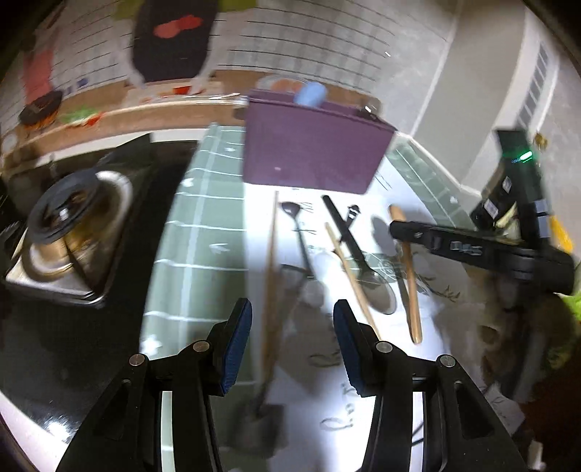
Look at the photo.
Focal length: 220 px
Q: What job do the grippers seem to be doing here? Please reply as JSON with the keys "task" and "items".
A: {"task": "picking up or sorting utensils on a table", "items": ["spoons", "wooden sticks"]}
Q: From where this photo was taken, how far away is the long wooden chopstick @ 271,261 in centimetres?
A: The camera sees the long wooden chopstick @ 271,261 at a depth of 20.1 cm.
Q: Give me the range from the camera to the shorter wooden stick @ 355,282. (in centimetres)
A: The shorter wooden stick @ 355,282 appears at a camera distance of 20.4 cm.
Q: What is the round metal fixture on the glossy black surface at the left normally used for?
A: Heating food in cookware
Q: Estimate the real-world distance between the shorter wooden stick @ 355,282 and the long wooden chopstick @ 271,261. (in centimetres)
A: The direct distance between the shorter wooden stick @ 355,282 and the long wooden chopstick @ 271,261 works out to 8.1 cm.
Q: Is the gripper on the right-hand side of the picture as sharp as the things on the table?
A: No, it looks noticeably blurrier than the things on the table.
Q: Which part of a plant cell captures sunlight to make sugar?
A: The chloroplast
